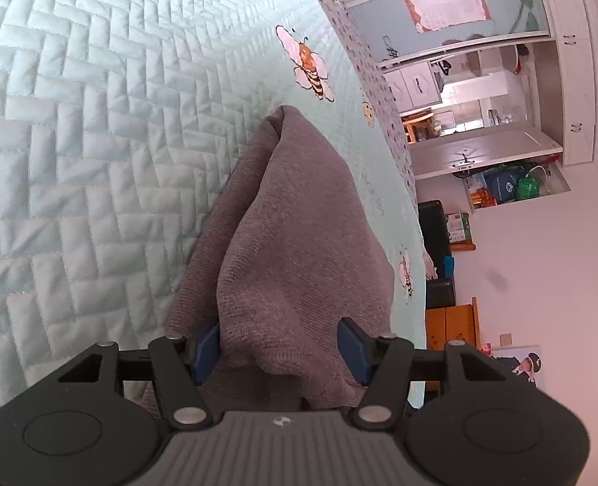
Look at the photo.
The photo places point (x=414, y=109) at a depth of 7.5 ft.
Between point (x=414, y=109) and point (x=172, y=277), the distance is 8.5 ft.
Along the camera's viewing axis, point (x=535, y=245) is 6.2 ft out.
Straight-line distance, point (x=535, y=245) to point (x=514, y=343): 2.7 ft.
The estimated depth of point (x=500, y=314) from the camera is 5.7 ft.
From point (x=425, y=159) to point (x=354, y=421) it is 10.4 ft.
